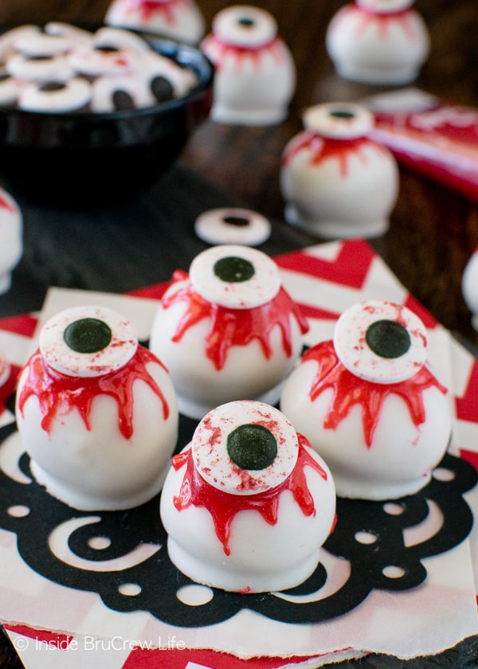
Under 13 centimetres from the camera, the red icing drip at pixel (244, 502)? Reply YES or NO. NO
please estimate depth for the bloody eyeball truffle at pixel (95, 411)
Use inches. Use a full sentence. Relative to the camera, the bloody eyeball truffle at pixel (95, 411) sits at a depth of 10 inches.
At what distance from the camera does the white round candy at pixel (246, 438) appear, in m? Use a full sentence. The range from the camera to the white round candy at pixel (246, 438) is 0.23 metres.
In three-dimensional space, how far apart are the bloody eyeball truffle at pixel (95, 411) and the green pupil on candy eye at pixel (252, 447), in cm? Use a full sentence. The distance separating the bloody eyeball truffle at pixel (95, 411) and the green pupil on candy eye at pixel (252, 447) is roughly 4 centimetres.
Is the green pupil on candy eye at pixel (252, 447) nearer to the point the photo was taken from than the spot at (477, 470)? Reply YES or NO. YES
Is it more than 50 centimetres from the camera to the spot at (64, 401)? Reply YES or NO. NO
